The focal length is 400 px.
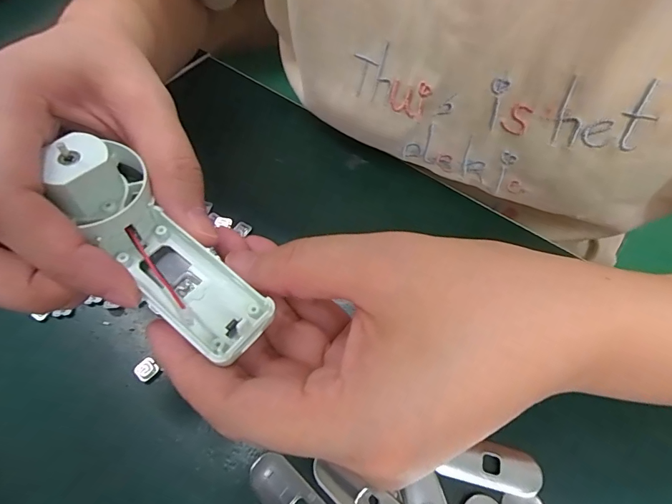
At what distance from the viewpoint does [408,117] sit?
232 mm

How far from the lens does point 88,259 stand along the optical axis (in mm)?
115

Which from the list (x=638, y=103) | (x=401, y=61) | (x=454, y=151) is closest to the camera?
(x=638, y=103)

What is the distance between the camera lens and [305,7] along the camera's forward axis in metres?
0.219

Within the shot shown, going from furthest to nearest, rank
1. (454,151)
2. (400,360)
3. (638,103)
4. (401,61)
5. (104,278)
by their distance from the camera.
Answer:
(454,151) → (401,61) → (638,103) → (104,278) → (400,360)

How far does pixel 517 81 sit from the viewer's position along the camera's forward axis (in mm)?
195

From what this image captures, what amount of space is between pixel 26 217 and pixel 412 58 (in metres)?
0.185

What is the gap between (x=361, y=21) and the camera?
0.702 feet

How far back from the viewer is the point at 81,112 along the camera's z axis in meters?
0.133

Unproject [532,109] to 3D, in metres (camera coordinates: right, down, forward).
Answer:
(0.096, -0.069, 0.196)

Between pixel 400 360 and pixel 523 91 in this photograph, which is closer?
pixel 400 360

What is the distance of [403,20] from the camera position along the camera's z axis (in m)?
0.204

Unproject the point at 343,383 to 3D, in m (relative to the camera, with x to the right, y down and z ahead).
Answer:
(0.002, 0.032, 0.098)

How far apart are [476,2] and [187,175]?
13.5 centimetres

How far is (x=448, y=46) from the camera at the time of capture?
7.40 inches

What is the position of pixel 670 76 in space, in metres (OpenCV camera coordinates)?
(0.132, -0.069, 0.159)

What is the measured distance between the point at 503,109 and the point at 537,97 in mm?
17

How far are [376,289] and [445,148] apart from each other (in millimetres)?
163

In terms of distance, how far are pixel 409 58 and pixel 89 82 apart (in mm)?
151

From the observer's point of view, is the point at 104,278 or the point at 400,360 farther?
the point at 104,278

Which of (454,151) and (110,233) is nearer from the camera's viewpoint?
(110,233)

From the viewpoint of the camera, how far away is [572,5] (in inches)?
6.52
